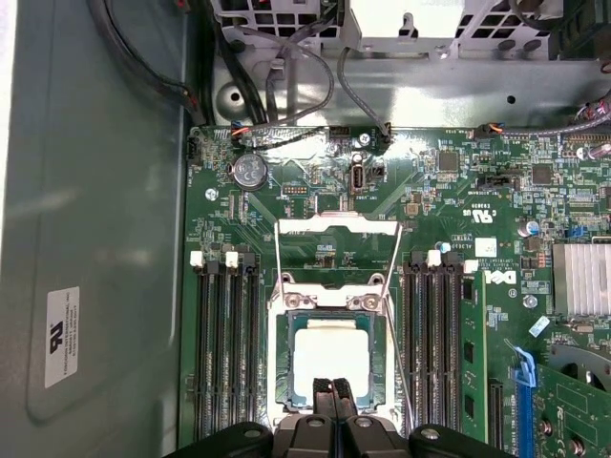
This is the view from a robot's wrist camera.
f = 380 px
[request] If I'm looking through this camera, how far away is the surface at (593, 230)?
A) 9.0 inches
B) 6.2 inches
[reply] A) 9.0 inches
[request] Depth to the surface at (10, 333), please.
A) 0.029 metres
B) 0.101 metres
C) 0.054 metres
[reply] B) 0.101 metres
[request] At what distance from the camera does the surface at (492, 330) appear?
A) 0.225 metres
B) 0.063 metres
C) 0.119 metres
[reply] A) 0.225 metres
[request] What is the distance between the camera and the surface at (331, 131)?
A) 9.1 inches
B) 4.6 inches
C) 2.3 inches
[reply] A) 9.1 inches
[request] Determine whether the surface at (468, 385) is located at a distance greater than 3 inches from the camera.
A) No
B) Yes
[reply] B) Yes
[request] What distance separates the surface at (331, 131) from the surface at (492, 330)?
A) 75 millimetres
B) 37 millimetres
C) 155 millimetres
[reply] C) 155 millimetres
